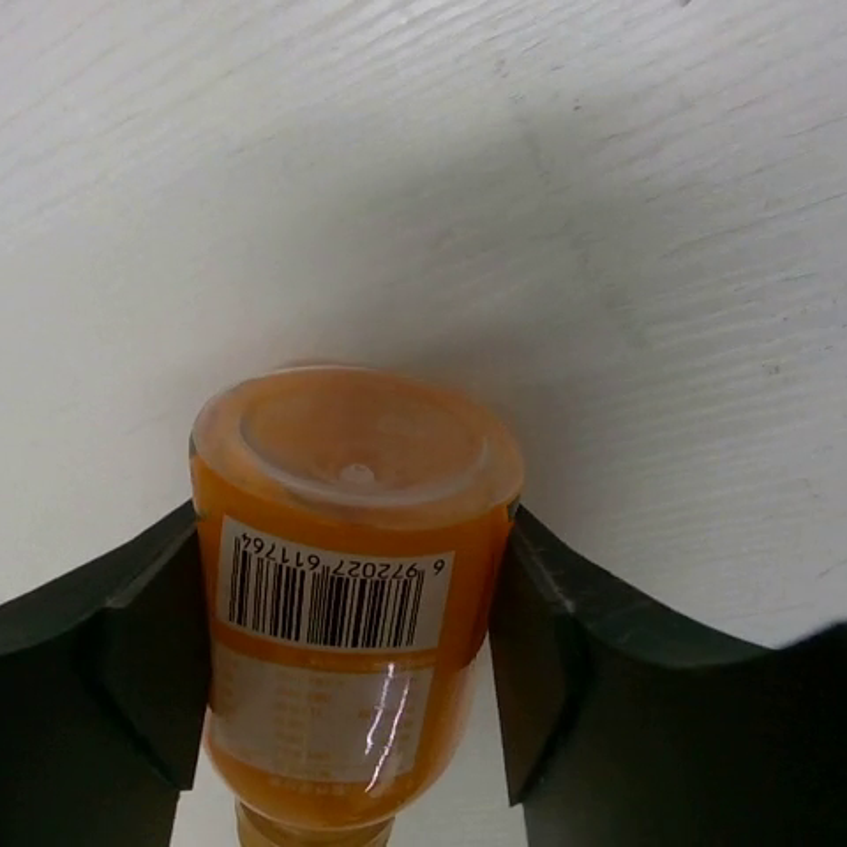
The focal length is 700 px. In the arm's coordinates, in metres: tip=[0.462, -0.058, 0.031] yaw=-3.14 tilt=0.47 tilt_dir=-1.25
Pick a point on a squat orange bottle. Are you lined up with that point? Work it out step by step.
Squat orange bottle: at (352, 602)
Where the gripper would land: (357, 508)
Gap right in the picture ≈ 0.009 m
Gap up in the picture ≈ 0.013 m (measured parallel to the ground, though from here the point appears below the landing spot)
Picture right, in the arm's axes = (cos(yaw), sin(yaw)) = (cos(-3.14), sin(-3.14)) = (-1.000, -0.002)
Picture up, in the arm's axes = (-sin(yaw), cos(yaw)) = (0.002, -1.000)
Move = gap right × picture right + gap up × picture up = 0.009 × (-1.000, -0.002) + 0.013 × (0.002, -1.000) = (-0.009, -0.013) m
Target = tip + move = (0.462, -0.058) + (-0.009, -0.013) = (0.453, -0.071) m
Distance to move = √((-0.009)² + (-0.013)²) = 0.016 m
Lined up (within 0.02 m)? 0.016 < 0.02, so yes
